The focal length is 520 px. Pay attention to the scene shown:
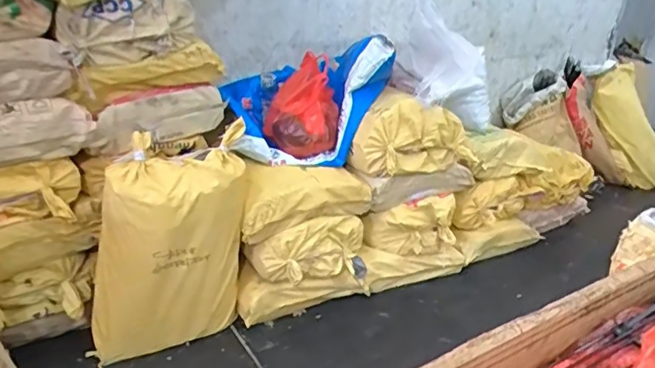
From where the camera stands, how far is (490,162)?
1.91 m

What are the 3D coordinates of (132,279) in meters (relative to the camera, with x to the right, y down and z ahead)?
(-0.545, 0.266, 1.461)

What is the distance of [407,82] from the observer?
2.00 metres

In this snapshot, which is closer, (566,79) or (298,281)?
(298,281)

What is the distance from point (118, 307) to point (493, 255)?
1.39m

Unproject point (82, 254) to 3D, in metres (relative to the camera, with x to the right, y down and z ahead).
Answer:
(-0.732, 0.210, 1.566)

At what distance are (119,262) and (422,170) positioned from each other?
3.245 ft

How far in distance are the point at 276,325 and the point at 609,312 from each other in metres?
1.35

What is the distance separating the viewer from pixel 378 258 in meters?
1.86

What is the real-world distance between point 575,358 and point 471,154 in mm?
1395

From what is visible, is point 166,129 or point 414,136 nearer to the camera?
point 166,129

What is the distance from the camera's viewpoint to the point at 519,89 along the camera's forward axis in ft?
8.58

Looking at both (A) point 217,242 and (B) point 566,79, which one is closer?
(A) point 217,242

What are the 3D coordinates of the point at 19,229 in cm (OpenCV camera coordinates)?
(-84.0, 12.3, 142.8)

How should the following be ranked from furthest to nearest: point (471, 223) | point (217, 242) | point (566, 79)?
point (566, 79), point (471, 223), point (217, 242)

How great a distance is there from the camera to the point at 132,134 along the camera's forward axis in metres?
1.38

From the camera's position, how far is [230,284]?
158.8 centimetres

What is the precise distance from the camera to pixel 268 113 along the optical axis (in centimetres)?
174.6

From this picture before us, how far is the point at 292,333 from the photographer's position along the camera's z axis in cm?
171.8

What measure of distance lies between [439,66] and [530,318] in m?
1.36

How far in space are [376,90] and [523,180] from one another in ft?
2.62

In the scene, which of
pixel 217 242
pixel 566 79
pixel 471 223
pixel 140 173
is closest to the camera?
pixel 140 173

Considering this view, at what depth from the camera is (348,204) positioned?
170.6 cm
